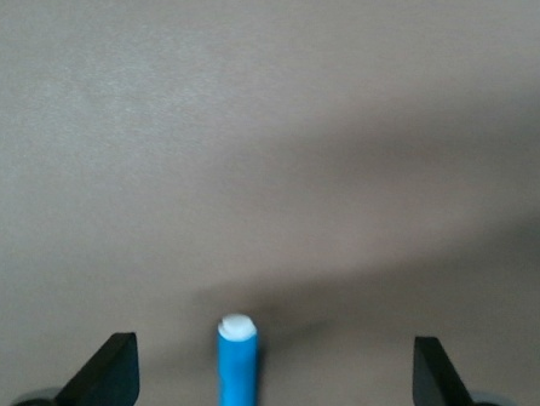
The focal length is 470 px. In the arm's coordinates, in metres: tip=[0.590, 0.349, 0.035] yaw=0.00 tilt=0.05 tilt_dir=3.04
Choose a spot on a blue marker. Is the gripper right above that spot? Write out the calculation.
Blue marker: pixel (237, 332)
Going straight down, the gripper lands at: (290, 305)
Error right in the image ≈ -0.021 m
Error up in the image ≈ -0.009 m
Image right, in the arm's axes = (cos(yaw), sin(yaw)) = (cos(0.00), sin(0.00)) = (1.000, 0.000)
Image up, in the arm's axes = (-sin(yaw), cos(yaw)) = (0.000, 1.000)
Move = error right · image right + error up · image up = -0.021 · (1.000, 0.000) + (-0.009) · (0.000, 1.000) = (-0.021, -0.009) m
Goal = tip + move = (0.590, 0.349) + (-0.021, -0.009) = (0.569, 0.340) m
Length of the move = √((-0.021)² + (-0.009)²) = 0.023 m
Lined up (within 0.02 m)? 0.023 ≥ 0.02, so no
